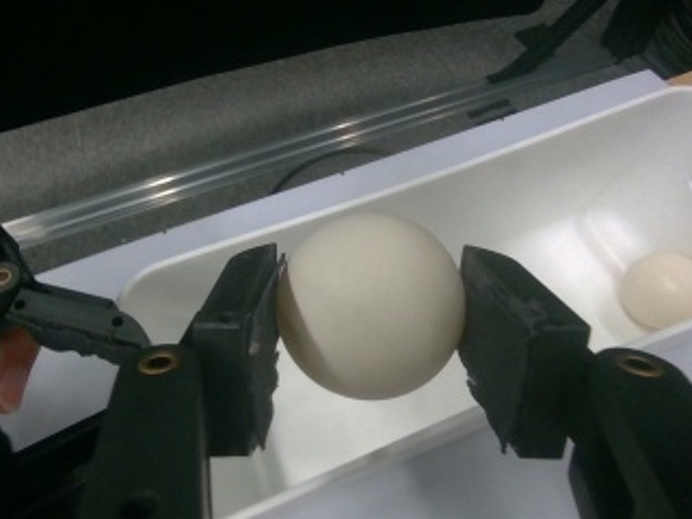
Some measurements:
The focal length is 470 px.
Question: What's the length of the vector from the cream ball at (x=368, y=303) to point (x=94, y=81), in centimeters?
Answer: approx. 125.8 cm

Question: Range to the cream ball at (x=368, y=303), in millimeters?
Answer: approx. 92 mm

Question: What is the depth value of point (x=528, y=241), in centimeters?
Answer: approx. 28.7 cm

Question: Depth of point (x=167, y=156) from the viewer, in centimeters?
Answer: approx. 128.3 cm

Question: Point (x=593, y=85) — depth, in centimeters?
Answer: approx. 129.4 cm

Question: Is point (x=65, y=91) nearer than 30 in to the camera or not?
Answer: no

